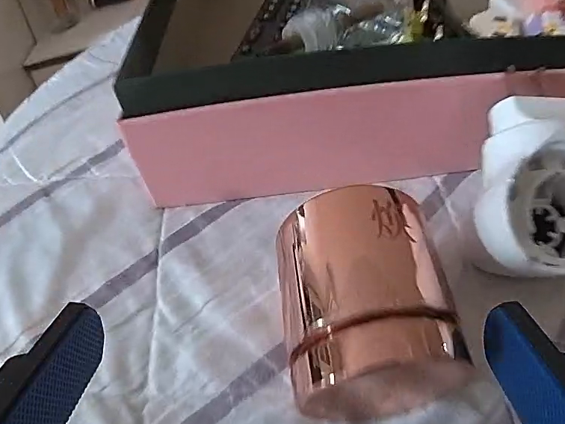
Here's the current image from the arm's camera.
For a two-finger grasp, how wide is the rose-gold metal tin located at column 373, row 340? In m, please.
0.042m
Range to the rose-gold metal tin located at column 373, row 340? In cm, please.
9.3cm
